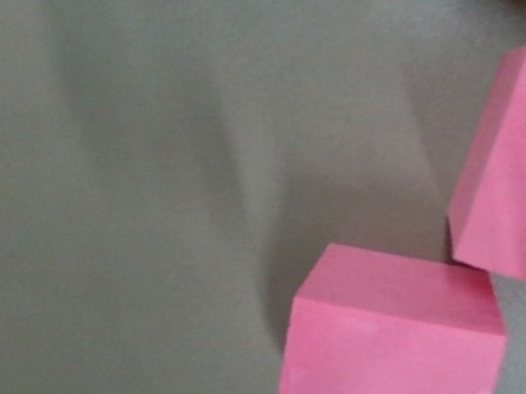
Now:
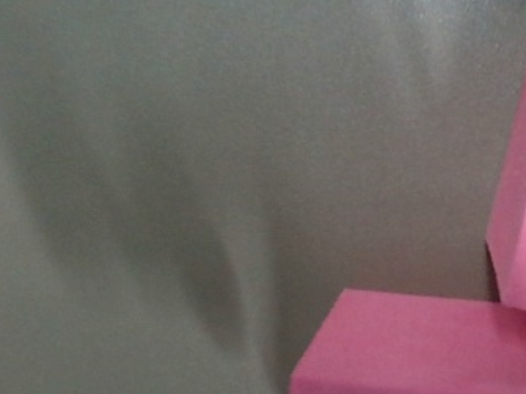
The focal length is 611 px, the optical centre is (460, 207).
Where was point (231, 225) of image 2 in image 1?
[243, 182]
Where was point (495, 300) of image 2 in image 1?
[448, 259]
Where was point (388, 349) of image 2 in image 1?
[365, 288]
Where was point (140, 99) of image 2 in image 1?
[178, 73]
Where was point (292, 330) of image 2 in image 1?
[284, 272]
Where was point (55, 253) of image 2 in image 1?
[94, 192]
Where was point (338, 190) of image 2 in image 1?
[333, 163]
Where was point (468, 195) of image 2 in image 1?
[437, 177]
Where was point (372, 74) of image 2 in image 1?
[369, 73]
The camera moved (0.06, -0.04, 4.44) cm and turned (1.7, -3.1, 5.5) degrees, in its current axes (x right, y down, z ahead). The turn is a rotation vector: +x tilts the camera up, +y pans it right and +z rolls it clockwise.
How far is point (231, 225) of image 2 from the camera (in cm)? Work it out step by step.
In image 1: (243, 182)
Lens distortion: small
With the camera's turn undone = (243, 182) rotated by (-1.7, 3.1, -5.5) degrees = (279, 219)
Disparity in x = 279 − 231 = 48 px
Pixels from centre = 279 − 460 = -181 px
Depth = (focal length × move right − pixels from centre × move ahead) / disparity = (611 × 0.06 − (-181) × 4.44) / 48 = (36.66 − (-803.64)) / 48 = 840.3 / 48 = 17.5 cm
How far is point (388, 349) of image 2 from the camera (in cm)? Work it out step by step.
In image 1: (365, 288)
Lens distortion: small
With the camera's turn undone = (365, 288) rotated by (-1.7, 3.1, -5.5) degrees = (407, 313)
Disparity in y = 313 − 349 = -36 px
Pixels from centre = 313 − 207 = 106 px
Depth = (focal length × move down − pixels from centre × move ahead) / disparity = (611 × (-0.04) − 106 × 4.44) / (-36) = (-24.44 − 470.64) / (-36) = -495.08 / (-36) = 13.8 cm
